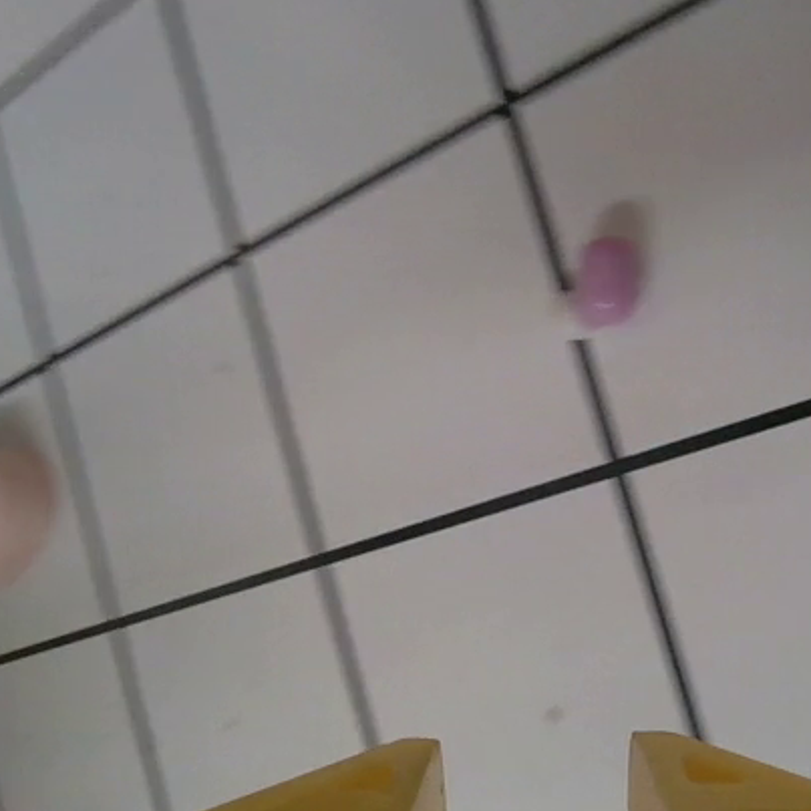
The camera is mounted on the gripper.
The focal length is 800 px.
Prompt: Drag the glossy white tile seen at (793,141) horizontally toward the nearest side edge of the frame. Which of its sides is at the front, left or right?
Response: Right.

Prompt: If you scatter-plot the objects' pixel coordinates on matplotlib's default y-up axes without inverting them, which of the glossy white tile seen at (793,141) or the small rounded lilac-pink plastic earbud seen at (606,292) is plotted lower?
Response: The glossy white tile.

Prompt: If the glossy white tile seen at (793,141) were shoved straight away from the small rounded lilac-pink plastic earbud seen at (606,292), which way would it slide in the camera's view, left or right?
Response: Right.

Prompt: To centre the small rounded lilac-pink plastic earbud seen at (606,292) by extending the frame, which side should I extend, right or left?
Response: Right.

